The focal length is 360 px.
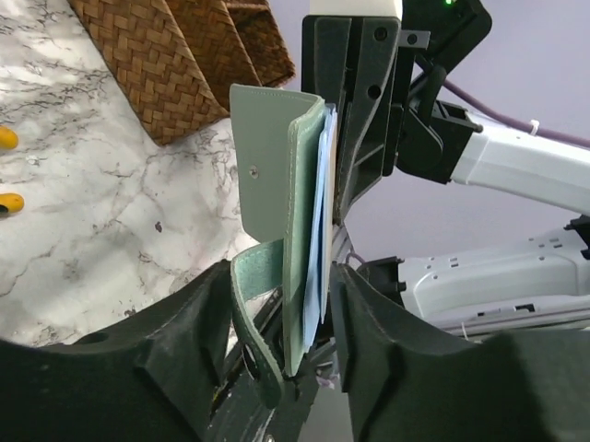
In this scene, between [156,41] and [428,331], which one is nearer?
[428,331]

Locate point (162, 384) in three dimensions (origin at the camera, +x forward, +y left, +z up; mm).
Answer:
(73, 27, -32)

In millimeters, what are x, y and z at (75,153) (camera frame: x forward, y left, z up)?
(257, 160, 52)

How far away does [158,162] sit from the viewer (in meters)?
0.332

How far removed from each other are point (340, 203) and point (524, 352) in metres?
0.166

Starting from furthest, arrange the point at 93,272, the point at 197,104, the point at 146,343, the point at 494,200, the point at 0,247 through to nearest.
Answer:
the point at 494,200
the point at 197,104
the point at 93,272
the point at 0,247
the point at 146,343

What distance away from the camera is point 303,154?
11.5 cm

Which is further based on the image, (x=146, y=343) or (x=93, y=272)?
(x=93, y=272)

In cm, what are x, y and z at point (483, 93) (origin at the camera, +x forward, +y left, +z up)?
(62.1, -32.2, 22.9)

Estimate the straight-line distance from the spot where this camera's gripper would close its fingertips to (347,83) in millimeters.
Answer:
131

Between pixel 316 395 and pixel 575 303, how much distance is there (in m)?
0.554

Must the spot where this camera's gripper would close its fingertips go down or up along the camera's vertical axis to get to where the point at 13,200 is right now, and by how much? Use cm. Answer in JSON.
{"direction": "up", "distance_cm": 3.3}

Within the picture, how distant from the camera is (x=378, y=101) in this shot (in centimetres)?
21.2

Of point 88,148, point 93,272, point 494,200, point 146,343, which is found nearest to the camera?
point 146,343

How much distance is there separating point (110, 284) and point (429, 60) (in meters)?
0.298

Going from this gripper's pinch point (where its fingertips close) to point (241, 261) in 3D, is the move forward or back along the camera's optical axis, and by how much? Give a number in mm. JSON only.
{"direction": "back", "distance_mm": 31}

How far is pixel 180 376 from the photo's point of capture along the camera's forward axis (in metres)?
0.083

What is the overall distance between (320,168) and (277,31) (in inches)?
17.74

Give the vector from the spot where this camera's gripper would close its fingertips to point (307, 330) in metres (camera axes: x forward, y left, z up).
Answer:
(0.001, -0.011, -0.025)

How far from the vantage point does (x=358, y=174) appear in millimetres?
243

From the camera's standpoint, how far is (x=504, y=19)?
57.5 cm

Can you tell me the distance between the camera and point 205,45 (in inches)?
14.97

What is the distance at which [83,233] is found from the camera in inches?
9.74

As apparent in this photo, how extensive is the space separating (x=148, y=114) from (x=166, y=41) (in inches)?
2.57

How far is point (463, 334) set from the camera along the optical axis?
0.746 meters

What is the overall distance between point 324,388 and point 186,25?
0.487 metres

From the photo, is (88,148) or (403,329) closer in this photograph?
(403,329)
